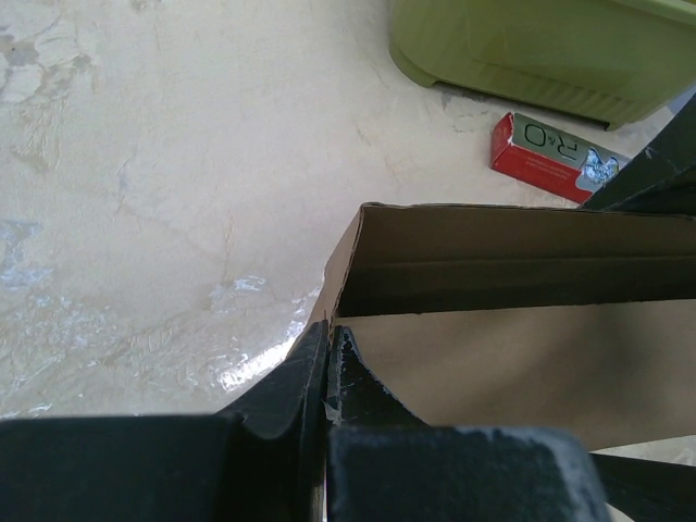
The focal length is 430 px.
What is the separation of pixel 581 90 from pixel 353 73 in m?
0.24

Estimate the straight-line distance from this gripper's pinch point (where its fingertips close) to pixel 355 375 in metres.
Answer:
0.05

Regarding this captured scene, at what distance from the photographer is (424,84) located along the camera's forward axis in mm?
466

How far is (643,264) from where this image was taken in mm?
186

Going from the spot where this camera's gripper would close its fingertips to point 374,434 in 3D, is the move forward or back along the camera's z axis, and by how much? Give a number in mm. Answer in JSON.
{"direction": "back", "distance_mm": 115}

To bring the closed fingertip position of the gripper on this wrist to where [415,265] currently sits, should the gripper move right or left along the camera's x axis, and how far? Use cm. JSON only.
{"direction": "right", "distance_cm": 3.2}

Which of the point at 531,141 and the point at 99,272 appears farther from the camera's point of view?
the point at 531,141

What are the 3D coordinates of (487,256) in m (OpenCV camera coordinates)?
(0.052, -0.003, 0.165)

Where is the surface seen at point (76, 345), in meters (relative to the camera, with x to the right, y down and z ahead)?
(-0.197, 0.057, 0.296)

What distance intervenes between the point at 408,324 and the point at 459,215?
0.156ft

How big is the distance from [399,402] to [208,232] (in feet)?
0.99

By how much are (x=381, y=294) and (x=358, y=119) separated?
0.31 metres

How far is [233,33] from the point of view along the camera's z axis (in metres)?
0.43

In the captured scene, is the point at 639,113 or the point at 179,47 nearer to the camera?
the point at 179,47

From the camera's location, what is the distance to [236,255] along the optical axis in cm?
34.9

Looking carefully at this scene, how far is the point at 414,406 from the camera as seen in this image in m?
0.15

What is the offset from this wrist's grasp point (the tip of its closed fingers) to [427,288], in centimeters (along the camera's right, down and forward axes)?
(3.7, -1.5, 2.1)

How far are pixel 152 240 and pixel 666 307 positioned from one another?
0.34m

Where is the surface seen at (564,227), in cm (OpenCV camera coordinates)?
(7.6, -1.3, 15.2)

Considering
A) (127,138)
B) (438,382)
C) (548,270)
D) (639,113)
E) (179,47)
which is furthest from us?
(639,113)

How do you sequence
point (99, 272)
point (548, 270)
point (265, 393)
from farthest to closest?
point (99, 272) → point (548, 270) → point (265, 393)

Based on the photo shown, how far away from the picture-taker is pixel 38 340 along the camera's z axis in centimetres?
29.1

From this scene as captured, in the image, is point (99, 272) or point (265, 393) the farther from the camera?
point (99, 272)

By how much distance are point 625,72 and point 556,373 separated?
39.6 centimetres

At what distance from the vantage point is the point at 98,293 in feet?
1.02

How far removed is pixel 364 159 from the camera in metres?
0.41

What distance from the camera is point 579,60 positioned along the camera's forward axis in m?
0.41
